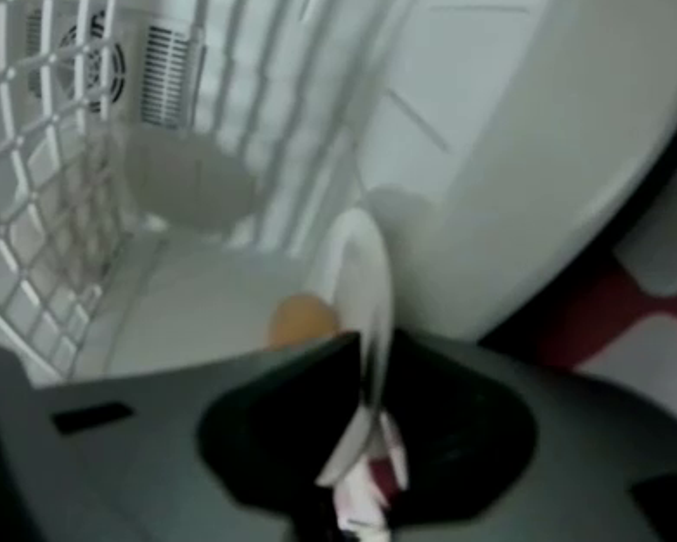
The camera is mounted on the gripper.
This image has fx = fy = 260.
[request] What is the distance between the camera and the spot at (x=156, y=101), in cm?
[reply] 17.6 centimetres
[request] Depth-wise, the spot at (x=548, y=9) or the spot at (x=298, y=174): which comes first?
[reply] the spot at (x=548, y=9)
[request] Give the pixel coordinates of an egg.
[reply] (x=298, y=321)
